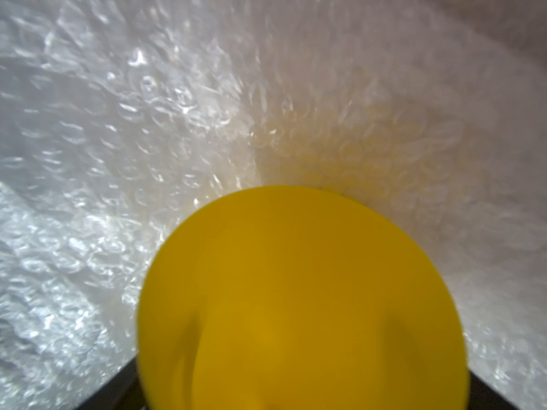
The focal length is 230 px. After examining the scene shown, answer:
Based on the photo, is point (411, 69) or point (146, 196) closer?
point (411, 69)

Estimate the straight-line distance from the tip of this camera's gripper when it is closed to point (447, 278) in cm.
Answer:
7.8

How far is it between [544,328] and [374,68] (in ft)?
0.454

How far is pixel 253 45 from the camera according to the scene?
0.079 metres

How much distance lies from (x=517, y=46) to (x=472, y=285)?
90mm

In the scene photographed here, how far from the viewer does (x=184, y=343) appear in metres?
0.066

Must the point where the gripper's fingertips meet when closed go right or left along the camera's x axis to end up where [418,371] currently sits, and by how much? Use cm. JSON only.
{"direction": "right", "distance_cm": 3.0}

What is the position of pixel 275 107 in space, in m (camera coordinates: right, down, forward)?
(0.001, -0.034, 0.087)

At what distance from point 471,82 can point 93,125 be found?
0.455 feet

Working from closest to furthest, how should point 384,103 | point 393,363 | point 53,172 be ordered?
point 393,363, point 384,103, point 53,172

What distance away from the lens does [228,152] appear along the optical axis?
0.094 meters

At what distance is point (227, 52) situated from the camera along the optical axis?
0.264ft

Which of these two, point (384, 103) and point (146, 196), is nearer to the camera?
point (384, 103)

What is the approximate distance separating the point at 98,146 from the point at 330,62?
0.315ft

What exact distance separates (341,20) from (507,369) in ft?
0.598

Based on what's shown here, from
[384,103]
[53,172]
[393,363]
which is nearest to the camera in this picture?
[393,363]

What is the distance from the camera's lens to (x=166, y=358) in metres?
0.063

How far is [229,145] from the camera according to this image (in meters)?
0.093

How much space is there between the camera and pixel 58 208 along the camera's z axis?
111 mm

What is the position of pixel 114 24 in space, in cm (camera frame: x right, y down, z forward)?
(-5.4, -5.8, 8.2)

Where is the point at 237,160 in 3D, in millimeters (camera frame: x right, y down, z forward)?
(-15, -17, 95)

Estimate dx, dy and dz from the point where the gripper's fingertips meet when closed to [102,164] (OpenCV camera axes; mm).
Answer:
(-78, -65, 5)

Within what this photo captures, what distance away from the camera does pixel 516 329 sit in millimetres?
106

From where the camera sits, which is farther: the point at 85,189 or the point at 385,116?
the point at 85,189

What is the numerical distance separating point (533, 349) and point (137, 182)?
20.5cm

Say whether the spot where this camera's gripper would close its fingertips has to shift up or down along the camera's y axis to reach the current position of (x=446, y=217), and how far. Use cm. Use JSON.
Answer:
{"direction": "up", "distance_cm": 4.4}

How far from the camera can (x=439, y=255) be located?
10.0 cm
